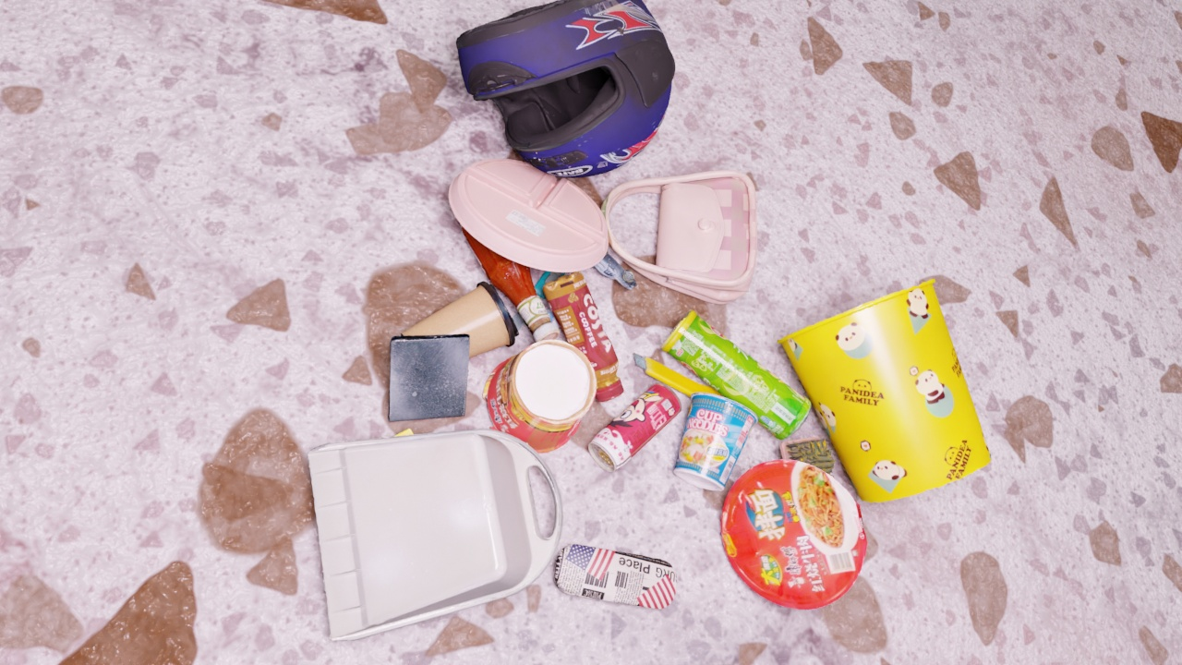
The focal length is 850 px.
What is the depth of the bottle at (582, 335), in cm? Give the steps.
Edge pixels: (555, 273), (610, 399)
True span parallel to the image plane ≈ 18.4 cm
Span in pixels = √((610 − 555)² + (399 − 273)²) = 137 px
Depth = focal length × true span ÷ span in pixels = 850 × 18.4 ÷ 137 = 114.2 cm
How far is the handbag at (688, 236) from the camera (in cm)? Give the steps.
Edge pixels: (608, 236), (757, 236)
True span parallel to the image plane ≈ 21.9 cm
Span in pixels = 757 − 608 = 149 px
Depth = focal length × true span ÷ span in pixels = 850 × 21.9 ÷ 149 = 124.9 cm
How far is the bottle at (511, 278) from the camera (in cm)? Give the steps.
Edge pixels: (464, 229), (547, 339)
True span parallel to the image plane ≈ 18.2 cm
Span in pixels = √((547 − 464)² + (339 − 229)²) = 138 px
Depth = focal length × true span ÷ span in pixels = 850 × 18.2 ÷ 138 = 112.1 cm
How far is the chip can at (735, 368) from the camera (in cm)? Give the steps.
Edge pixels: (675, 327), (801, 424)
True span parallel to the image plane ≈ 22.3 cm
Span in pixels = √((801 − 675)² + (424 − 327)²) = 159 px
Depth = focal length × true span ÷ span in pixels = 850 × 22.3 ÷ 159 = 119.2 cm
